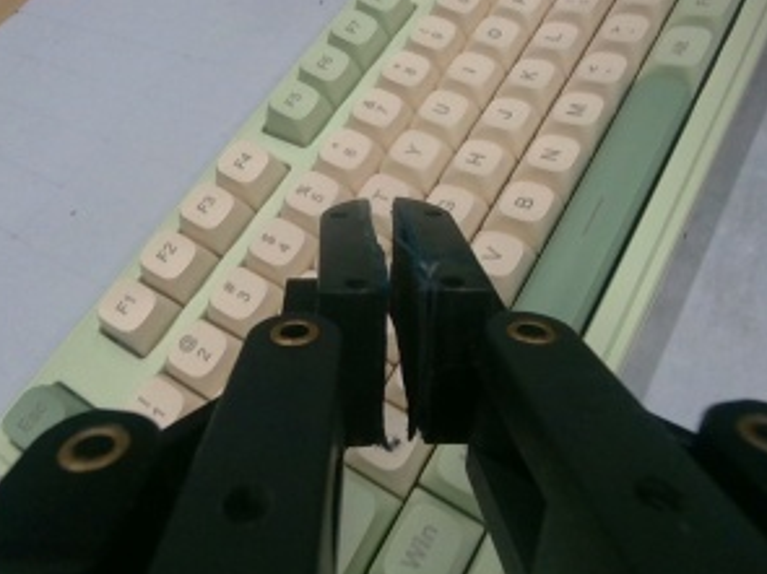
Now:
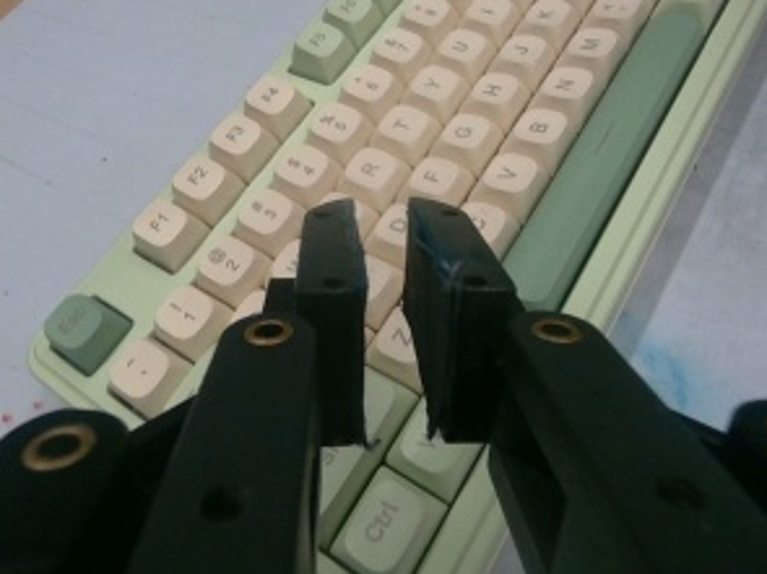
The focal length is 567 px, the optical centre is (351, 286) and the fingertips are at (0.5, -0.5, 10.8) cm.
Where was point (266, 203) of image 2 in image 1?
[239, 284]
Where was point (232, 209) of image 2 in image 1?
[202, 290]
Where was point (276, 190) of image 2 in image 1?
[250, 269]
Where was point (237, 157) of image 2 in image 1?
[208, 231]
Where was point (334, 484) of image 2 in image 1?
out of view
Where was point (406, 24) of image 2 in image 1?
[385, 83]
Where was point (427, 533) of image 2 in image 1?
out of view
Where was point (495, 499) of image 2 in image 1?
out of view
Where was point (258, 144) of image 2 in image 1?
[231, 216]
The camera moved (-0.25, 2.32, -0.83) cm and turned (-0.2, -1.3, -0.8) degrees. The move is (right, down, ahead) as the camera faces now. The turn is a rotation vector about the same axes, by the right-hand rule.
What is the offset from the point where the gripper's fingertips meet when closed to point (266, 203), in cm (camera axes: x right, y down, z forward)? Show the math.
In image 1: (239, 284)
Lens distortion: small
Without the rotation = (239, 284) rotated by (0.2, 1.3, 0.8) degrees = (252, 281)
Parallax in y = 281 - 203 = 78 px
Pixels from centre = 281 - 286 = -5 px
Depth = (focal length × move down - pixels from centre × move ahead) / parallax = (567 × 2.32 - (-5) × (-0.83)) / 78 = (1315.44 - 4.15) / 78 = 1311.29 / 78 = 16.8 cm
Right of the camera = (x - centre x) × depth / focal length = (266 - 351) × 16.8 / 567 = -2.5 cm
Down from the camera = (y - centre y) × depth / focal length = (203 - 286) × 16.8 / 567 = -2.5 cm
From the fingertips = (right, down, depth) - fingertips = (-2.5, -2.5, 16.8) - (0.5, -0.5, 10.8) = (-3.0, -2.0, 6.0) cm
Between the fingers? no
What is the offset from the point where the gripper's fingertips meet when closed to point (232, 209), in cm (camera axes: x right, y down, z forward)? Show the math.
In image 1: (202, 290)
Lens distortion: small
Without the rotation = (202, 290) rotated by (0.2, 1.3, 0.8) degrees = (216, 286)
Parallax in y = 286 - 209 = 77 px
Pixels from centre = 286 - 286 = 0 px
Depth = (focal length × move down - pixels from centre × move ahead) / parallax = (567 × 2.32 - 0 × (-0.83)) / 77 = (1315.44 - 0) / 77 = 1315.44 / 77 = 17.1 cm
Right of the camera = (x - centre x) × depth / focal length = (232 - 351) × 17.1 / 567 = -3.6 cm
Down from the camera = (y - centre y) × depth / focal length = (209 - 286) × 17.1 / 567 = -2.3 cm
From the fingertips = (right, down, depth) - fingertips = (-3.6, -2.3, 17.1) - (0.5, -0.5, 10.8) = (-4.1, -1.8, 6.3) cm
Between the fingers? no
